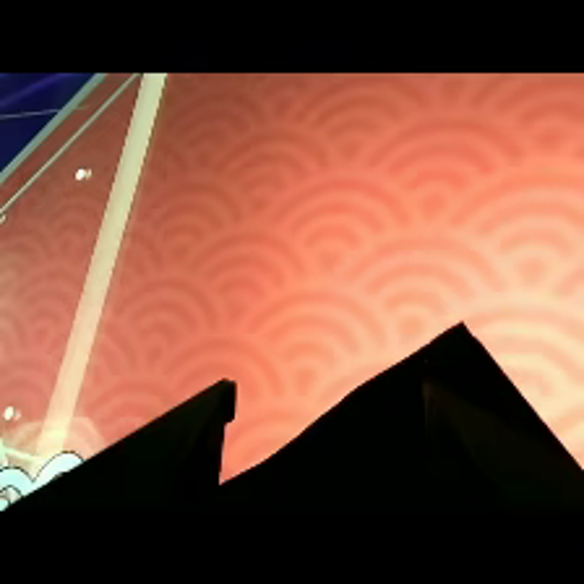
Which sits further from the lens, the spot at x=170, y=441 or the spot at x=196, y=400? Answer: the spot at x=196, y=400
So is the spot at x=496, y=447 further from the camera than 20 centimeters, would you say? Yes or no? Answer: no
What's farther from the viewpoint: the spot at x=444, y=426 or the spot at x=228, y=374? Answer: the spot at x=228, y=374
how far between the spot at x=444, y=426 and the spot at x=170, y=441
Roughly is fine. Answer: 7 centimeters
